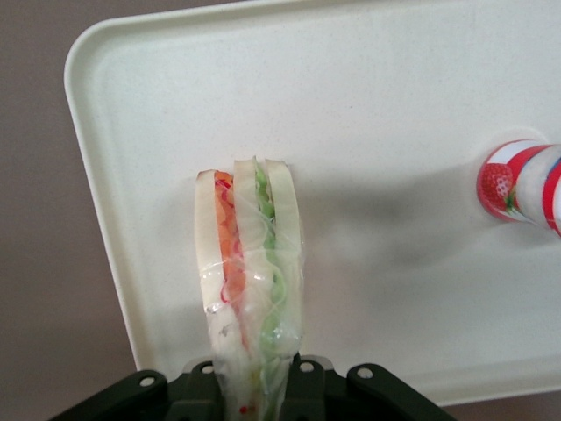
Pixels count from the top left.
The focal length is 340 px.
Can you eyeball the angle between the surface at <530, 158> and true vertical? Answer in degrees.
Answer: Roughly 1 degree
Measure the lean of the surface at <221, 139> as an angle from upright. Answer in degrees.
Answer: Roughly 90 degrees
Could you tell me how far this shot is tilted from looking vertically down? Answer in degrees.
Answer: Roughly 10 degrees
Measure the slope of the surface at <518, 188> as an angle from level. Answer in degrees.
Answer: Roughly 87 degrees
